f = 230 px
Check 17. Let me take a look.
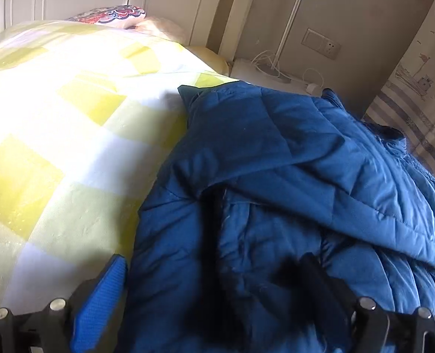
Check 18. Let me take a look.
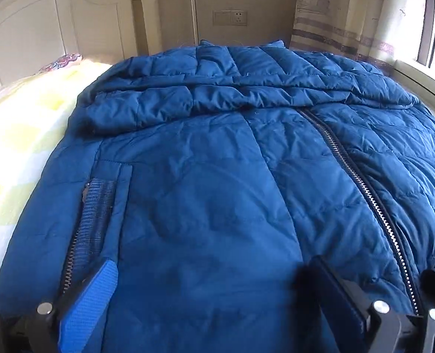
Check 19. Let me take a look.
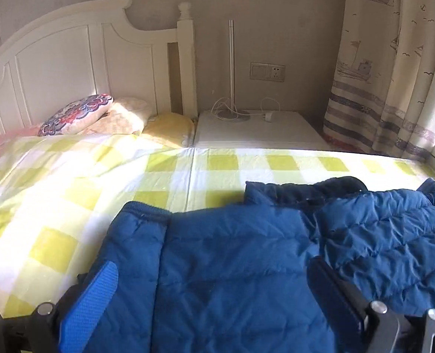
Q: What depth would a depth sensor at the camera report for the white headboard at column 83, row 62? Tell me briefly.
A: About 0.92 m from the camera.
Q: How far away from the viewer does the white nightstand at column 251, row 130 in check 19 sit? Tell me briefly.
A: The white nightstand at column 251, row 130 in check 19 sits about 0.93 m away.
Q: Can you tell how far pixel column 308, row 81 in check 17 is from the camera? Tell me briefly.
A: I'd estimate 0.96 m.
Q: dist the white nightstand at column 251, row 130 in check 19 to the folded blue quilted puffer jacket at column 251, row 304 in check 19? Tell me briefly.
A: About 0.82 m, straight-line.
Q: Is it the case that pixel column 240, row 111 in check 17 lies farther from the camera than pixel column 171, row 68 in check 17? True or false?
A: false
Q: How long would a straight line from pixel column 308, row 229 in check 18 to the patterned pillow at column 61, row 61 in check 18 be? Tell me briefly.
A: Somewhere around 1.10 m.
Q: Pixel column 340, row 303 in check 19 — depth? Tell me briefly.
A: Estimated at 0.07 m.
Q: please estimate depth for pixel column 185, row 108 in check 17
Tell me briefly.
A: Looks like 0.24 m.
